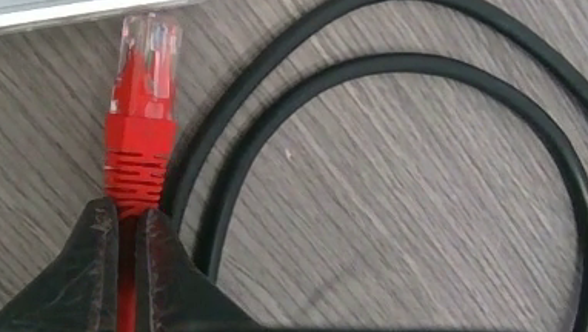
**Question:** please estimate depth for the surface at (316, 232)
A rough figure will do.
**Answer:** Around 176 mm

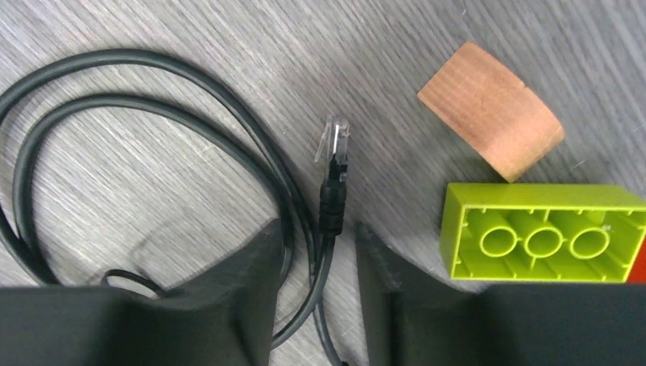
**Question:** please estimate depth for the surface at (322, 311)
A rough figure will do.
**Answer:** Around 165 mm

